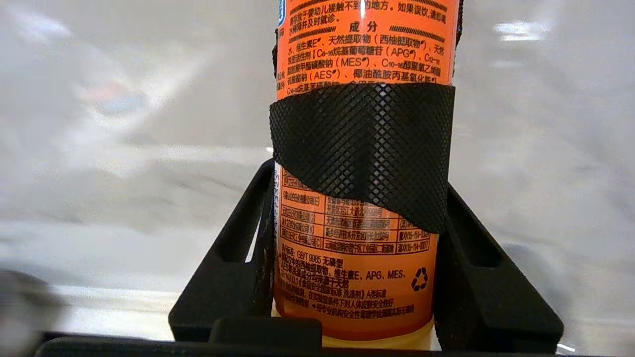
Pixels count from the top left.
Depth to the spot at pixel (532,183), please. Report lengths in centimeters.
26.1 centimetres
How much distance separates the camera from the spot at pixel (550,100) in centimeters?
24.2 centimetres
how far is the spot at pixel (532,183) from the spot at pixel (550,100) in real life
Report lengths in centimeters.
6.6 centimetres
